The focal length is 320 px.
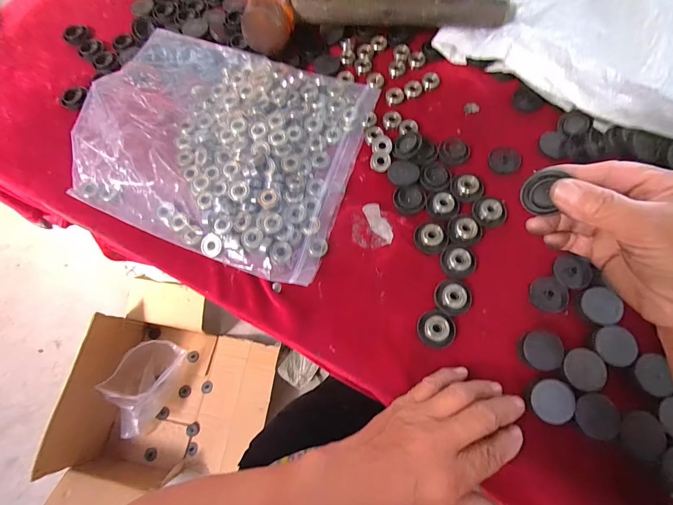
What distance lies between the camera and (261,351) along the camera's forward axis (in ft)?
2.95

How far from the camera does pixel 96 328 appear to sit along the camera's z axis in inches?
30.51

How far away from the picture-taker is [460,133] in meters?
0.37

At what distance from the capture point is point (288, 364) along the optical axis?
0.86m

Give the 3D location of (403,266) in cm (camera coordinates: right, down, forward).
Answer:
(6.6, 1.4, 31.6)

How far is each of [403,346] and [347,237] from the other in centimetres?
11.8

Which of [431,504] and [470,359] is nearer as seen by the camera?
[431,504]

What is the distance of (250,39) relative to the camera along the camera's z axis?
368 millimetres

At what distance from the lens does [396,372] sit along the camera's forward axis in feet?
0.93

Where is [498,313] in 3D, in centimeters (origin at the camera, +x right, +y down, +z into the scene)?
(15.1, 5.7, 29.9)

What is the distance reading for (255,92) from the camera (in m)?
0.37

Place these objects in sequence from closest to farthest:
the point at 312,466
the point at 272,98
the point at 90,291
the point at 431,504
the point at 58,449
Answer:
1. the point at 431,504
2. the point at 312,466
3. the point at 272,98
4. the point at 58,449
5. the point at 90,291

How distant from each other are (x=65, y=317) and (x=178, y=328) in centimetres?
38.8

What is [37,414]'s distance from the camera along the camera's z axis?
986 millimetres

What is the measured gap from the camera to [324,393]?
1.497 feet

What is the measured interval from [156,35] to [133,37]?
5.5 centimetres

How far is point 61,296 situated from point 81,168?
0.93m

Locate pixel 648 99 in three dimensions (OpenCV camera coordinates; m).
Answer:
(0.284, -0.139, 0.291)

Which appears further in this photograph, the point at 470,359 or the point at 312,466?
the point at 470,359

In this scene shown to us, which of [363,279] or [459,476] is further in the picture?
[363,279]

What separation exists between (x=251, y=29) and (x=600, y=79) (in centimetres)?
36.2

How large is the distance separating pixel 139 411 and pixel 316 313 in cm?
81.2

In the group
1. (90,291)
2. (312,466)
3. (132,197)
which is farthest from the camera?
(90,291)
